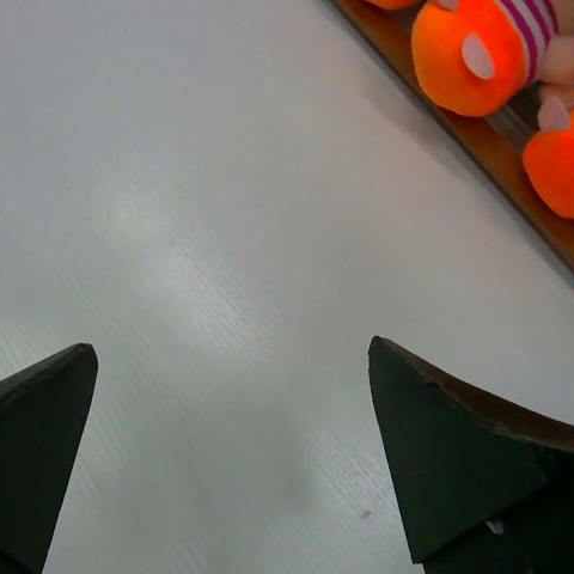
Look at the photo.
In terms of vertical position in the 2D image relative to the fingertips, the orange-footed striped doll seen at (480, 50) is further up.
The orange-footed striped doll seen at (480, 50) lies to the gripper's right.
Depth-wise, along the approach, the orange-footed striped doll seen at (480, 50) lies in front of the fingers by 8.5 in.
